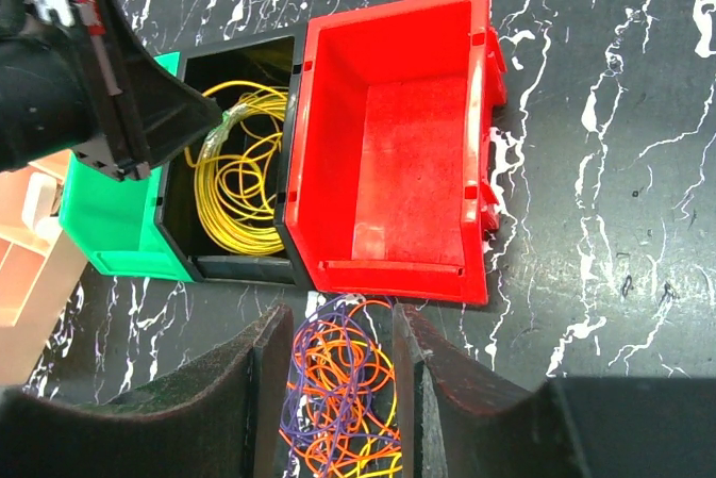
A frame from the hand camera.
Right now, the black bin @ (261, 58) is 26.9 centimeters from the gripper tips.
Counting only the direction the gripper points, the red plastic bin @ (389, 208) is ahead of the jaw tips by 16.9 centimeters.
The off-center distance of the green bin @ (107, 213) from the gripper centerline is 22.6 centimeters left.
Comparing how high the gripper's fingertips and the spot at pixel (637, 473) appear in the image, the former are higher.
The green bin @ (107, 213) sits 42.4 centimeters from the camera.
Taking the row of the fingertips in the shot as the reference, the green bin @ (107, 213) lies above it.
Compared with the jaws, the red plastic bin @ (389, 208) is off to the right.
